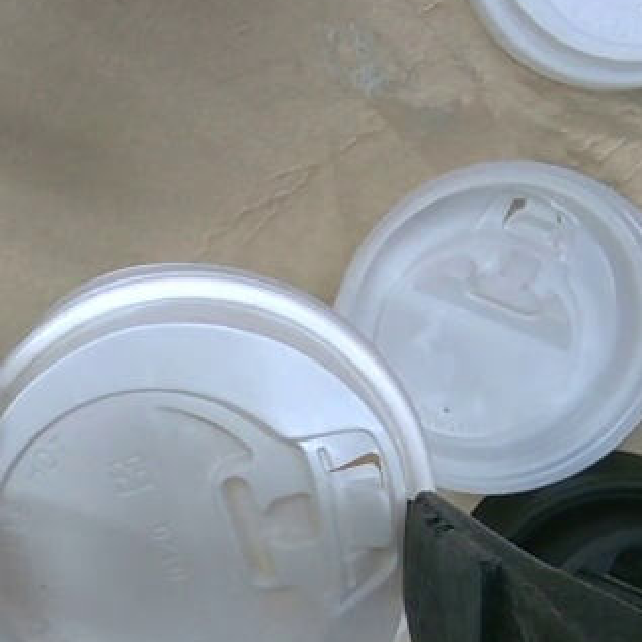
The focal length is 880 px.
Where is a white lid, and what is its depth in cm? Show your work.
Location: (509, 294)
Edges: (444, 177), (604, 454)
Span in pixels = sqrt((604 - 444)^2 + (454 - 177)^2) = 320 px
True span ≈ 9.0 cm
Distance = focal length * true span / span in pixels = 880 * 9.0 / 320 = 24.8 cm
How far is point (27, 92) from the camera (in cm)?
24.4
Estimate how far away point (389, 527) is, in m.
0.142
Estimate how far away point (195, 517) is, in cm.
14.8
